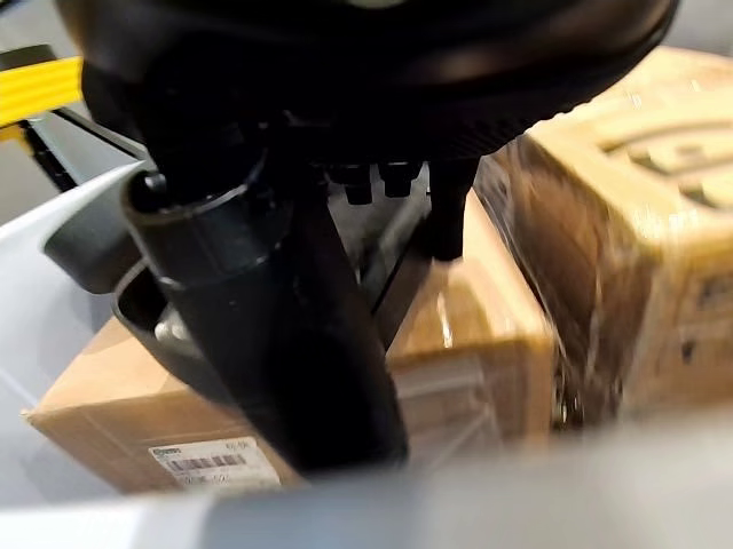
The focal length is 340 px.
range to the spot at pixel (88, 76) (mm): 51
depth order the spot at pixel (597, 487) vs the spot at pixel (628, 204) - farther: spot at pixel (628, 204)
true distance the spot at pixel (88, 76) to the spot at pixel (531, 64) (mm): 66
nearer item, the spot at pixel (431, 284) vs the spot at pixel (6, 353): spot at pixel (431, 284)
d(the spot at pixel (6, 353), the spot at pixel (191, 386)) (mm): 184
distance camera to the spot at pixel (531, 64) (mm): 53
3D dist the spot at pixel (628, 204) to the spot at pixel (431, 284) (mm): 76
